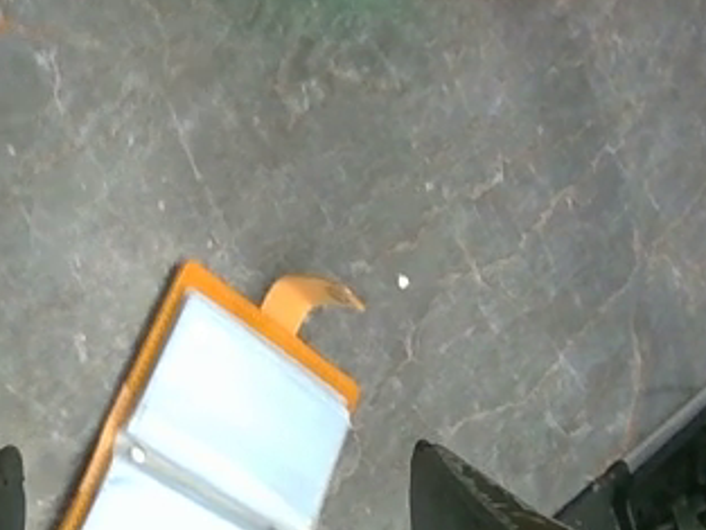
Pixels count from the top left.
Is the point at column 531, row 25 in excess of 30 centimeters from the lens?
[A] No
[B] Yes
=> [B] Yes
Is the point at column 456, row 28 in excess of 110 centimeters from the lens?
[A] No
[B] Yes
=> [A] No
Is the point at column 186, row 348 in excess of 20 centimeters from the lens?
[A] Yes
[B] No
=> [A] Yes
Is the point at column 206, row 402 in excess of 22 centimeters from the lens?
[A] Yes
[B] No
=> [A] Yes
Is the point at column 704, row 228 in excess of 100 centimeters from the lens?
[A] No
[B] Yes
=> [A] No
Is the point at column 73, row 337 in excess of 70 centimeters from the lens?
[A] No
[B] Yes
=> [A] No
